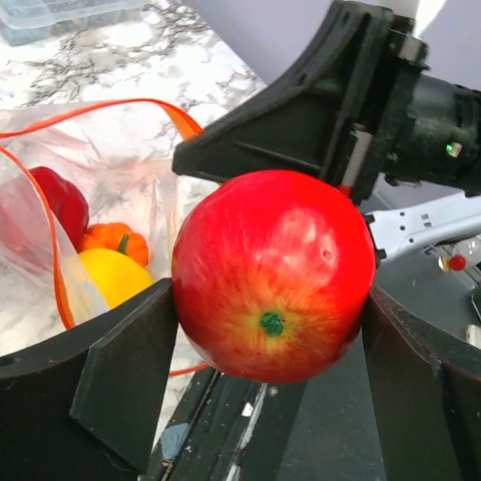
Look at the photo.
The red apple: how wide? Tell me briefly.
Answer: Looks like 66 mm.
